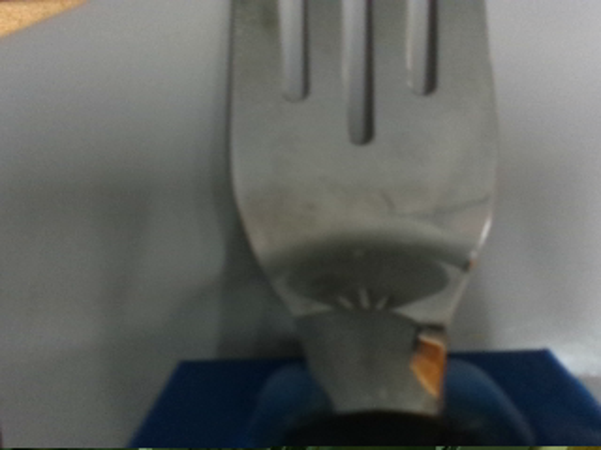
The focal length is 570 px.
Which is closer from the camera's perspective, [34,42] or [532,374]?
[532,374]

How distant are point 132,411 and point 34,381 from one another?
1.6cm

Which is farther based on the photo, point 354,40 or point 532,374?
point 354,40

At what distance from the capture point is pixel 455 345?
88mm

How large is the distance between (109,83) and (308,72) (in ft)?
0.113

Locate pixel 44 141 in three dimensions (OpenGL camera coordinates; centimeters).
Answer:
(-4.5, 1.4, -9.7)

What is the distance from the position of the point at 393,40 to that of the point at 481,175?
1.08 inches

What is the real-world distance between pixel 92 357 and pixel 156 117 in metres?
0.041

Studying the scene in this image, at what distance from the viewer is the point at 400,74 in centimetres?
9.5

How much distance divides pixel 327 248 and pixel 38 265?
4.7 cm

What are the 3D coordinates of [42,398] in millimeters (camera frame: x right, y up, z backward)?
(-41, -27, -89)

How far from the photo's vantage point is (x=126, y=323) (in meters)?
0.091

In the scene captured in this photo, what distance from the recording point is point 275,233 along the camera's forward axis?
0.088m

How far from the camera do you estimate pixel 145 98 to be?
0.324 feet

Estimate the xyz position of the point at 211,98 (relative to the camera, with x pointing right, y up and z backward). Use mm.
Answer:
(-17, 21, -98)

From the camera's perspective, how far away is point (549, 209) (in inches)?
3.63

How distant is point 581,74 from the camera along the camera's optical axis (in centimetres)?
9.7

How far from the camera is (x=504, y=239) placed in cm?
9.2

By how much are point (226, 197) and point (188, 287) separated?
16mm

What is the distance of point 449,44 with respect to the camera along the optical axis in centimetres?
9.5
